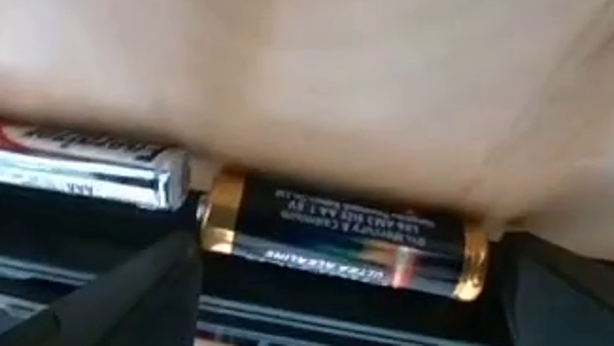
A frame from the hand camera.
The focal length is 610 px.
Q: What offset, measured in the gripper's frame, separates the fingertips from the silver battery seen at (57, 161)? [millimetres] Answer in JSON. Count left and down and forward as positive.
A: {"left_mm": 50, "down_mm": -21, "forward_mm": -6}
